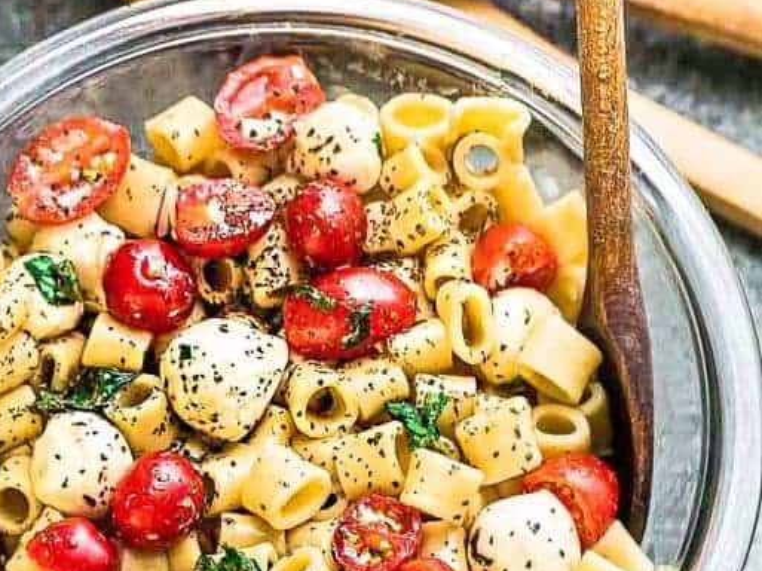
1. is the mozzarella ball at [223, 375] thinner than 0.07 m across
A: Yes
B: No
A
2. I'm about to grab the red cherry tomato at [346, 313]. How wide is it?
0.020 m.
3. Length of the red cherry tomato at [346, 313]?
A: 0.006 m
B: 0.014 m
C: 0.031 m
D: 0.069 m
C
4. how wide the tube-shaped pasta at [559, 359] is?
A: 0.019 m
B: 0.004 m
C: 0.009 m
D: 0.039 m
A
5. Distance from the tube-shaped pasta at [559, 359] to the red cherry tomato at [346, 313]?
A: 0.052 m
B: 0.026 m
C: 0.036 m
A
